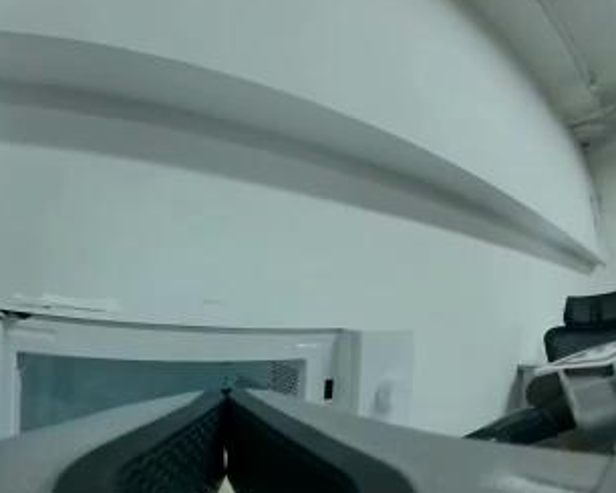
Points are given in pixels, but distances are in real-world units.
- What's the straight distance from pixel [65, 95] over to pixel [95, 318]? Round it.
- 60 centimetres
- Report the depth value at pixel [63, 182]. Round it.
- It's about 47 centimetres away.
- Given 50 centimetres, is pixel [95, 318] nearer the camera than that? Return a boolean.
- true
